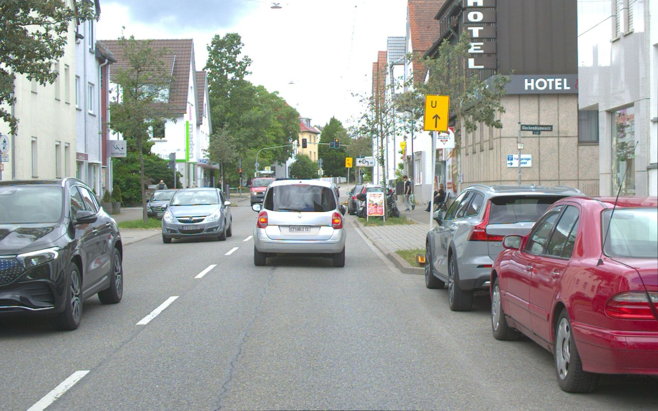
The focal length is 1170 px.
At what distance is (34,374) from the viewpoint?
962 cm

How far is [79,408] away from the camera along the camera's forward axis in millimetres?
8039

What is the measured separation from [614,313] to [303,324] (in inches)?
227

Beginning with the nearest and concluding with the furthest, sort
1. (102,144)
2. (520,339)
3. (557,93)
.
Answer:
(520,339) → (557,93) → (102,144)

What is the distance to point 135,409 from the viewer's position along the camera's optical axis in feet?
26.1

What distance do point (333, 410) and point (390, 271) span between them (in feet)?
41.9

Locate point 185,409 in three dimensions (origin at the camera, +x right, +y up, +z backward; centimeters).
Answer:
(-96, -141, -798)

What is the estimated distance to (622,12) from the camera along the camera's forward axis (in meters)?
24.0

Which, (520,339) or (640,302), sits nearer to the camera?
(640,302)

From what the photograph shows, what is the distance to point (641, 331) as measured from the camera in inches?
292

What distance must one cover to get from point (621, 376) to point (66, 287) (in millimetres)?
6628

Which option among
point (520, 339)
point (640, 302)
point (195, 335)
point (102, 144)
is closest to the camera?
point (640, 302)

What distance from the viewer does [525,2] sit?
3843cm

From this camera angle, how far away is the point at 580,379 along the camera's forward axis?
27.0ft

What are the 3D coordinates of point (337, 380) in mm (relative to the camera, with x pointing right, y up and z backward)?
(81, -1394, -9174)

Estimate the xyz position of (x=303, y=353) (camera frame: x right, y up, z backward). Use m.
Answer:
(-0.21, -1.38, -10.70)

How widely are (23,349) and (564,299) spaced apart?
17.5ft

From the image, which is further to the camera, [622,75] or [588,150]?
[588,150]

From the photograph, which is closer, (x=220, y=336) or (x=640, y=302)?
(x=640, y=302)

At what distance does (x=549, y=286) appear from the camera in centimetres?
921

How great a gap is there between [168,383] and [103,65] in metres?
45.0

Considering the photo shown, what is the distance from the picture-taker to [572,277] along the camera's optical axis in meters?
8.58

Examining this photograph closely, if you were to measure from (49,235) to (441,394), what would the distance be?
549 centimetres
